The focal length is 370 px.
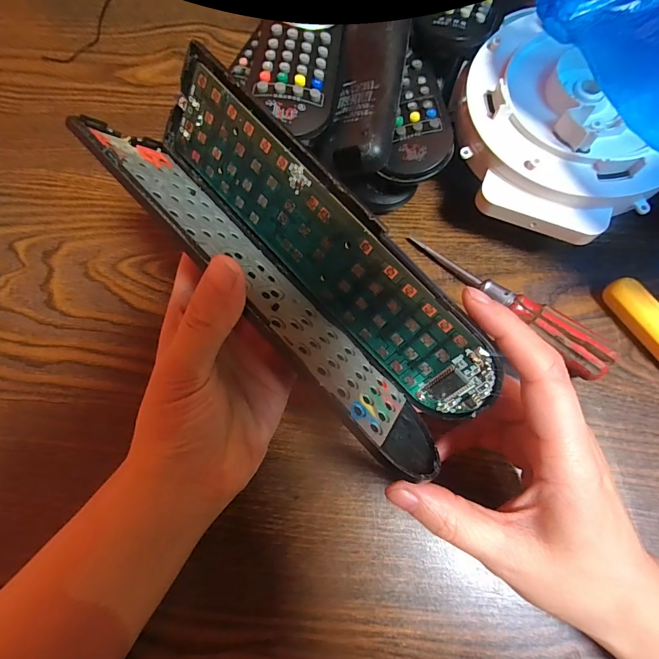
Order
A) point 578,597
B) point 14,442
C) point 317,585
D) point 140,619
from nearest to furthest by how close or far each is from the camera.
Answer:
point 578,597 < point 140,619 < point 317,585 < point 14,442

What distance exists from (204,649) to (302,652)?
5.3 centimetres

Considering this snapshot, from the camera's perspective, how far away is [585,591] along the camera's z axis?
0.138 meters

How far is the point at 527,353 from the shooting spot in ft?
0.441

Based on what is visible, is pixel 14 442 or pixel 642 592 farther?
pixel 14 442

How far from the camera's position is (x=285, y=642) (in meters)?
0.206

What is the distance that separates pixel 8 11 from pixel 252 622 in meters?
0.526

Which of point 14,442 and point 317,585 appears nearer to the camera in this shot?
point 317,585

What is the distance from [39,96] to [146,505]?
351mm

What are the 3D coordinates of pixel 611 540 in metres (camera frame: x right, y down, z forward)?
(0.102, 0.077, 0.136)

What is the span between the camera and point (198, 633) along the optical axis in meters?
0.205

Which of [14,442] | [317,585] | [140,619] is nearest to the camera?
[140,619]

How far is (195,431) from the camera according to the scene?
0.475 feet

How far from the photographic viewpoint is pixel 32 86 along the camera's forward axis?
313mm

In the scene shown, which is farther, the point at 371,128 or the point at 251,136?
the point at 371,128

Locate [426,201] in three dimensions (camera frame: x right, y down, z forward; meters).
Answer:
(0.071, -0.093, 0.273)

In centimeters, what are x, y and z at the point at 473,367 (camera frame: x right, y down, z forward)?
(5.7, 1.5, 14.8)

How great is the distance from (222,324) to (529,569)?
14.6 centimetres

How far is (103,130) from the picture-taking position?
0.159 metres

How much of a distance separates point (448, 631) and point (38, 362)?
301mm

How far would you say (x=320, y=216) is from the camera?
0.157 meters

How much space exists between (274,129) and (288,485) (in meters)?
0.192

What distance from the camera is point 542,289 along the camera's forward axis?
252mm
